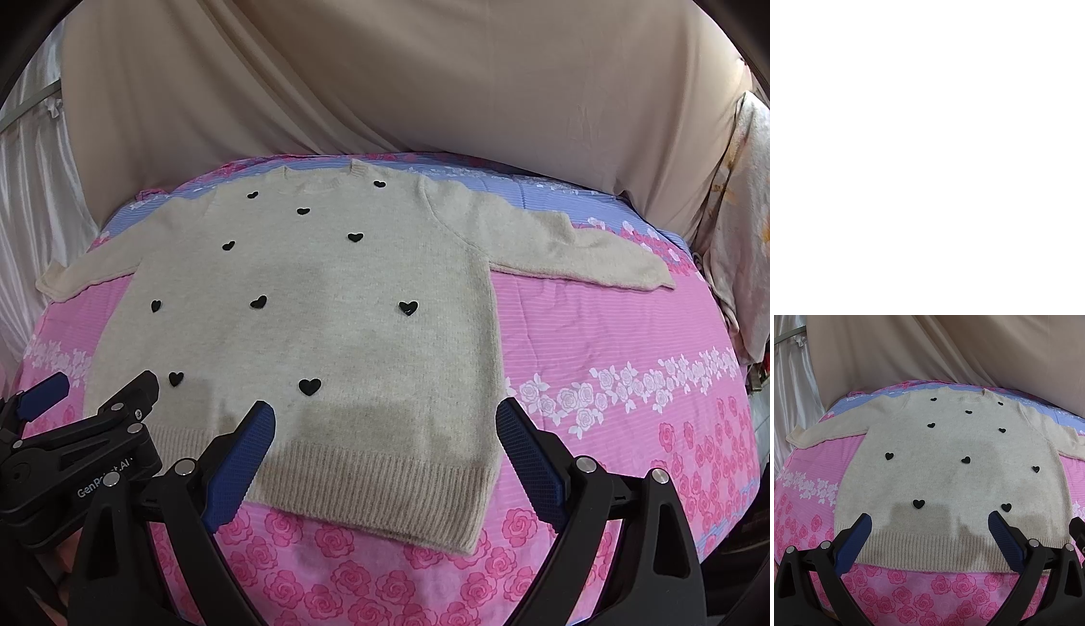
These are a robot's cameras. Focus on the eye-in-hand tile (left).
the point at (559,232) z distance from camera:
44.6 cm
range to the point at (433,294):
36.4 cm
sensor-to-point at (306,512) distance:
20.8 cm
